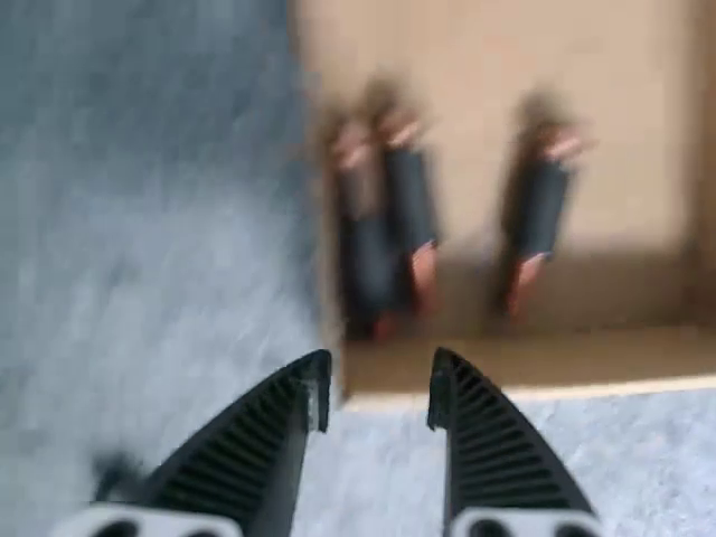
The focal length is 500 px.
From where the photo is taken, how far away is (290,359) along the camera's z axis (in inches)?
7.15

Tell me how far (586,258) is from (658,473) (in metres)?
0.103

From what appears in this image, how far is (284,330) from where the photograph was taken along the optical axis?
0.180 m

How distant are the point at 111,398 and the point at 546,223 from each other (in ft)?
0.532

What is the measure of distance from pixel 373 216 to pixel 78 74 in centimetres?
10.2

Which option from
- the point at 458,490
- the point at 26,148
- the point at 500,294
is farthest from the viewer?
the point at 500,294

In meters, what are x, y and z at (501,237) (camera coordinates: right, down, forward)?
(0.049, -0.012, 0.188)

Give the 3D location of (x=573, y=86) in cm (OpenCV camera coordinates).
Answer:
(7.4, -6.7, 18.6)

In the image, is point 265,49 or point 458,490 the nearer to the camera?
point 458,490

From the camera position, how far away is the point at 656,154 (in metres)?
0.195

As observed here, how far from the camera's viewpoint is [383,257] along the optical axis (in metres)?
0.167

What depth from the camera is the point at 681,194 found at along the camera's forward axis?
199mm

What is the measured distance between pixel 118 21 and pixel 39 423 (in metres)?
0.134

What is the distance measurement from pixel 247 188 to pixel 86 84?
0.189 feet

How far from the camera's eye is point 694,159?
19.8 centimetres

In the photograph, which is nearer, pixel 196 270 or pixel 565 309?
pixel 196 270

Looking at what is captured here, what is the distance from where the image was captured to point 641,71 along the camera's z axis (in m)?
0.190

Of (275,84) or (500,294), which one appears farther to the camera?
(500,294)

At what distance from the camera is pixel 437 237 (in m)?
0.183

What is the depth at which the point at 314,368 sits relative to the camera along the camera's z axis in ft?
0.371

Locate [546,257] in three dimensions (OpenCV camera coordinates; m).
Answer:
(0.065, -0.004, 0.187)

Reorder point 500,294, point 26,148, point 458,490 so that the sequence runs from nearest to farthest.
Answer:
1. point 458,490
2. point 26,148
3. point 500,294

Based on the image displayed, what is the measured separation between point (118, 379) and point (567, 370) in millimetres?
148
